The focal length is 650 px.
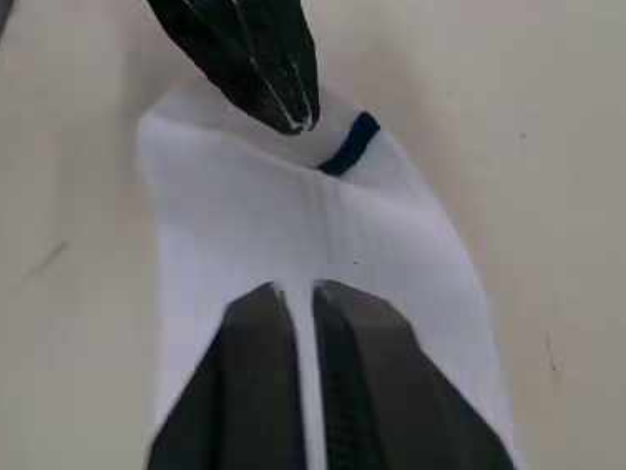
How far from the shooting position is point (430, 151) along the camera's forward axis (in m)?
0.199

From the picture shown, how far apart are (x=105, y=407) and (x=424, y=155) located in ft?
0.379

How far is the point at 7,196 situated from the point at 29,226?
0.017 m

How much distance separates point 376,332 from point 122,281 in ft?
0.353

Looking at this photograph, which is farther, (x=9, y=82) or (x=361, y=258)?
(x=9, y=82)

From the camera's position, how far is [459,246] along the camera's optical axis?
0.169 metres

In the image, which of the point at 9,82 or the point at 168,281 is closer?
the point at 168,281

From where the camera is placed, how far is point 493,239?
17.5 centimetres

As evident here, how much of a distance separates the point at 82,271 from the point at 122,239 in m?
0.014

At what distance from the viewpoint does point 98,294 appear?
0.167m

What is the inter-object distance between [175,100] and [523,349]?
0.130 metres

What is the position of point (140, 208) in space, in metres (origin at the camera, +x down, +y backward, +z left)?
(-0.008, -0.185, 0.050)

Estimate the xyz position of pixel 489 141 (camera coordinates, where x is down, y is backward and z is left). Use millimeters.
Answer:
(-28, -200, -52)

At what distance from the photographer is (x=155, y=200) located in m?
0.182

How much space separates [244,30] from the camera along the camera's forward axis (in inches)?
5.73

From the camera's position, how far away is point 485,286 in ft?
0.537

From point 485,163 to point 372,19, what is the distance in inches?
3.28

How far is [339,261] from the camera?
0.527 ft

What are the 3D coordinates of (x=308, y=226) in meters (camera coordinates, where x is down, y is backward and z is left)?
(-0.002, -0.166, 0.002)

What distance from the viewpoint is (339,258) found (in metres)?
0.161
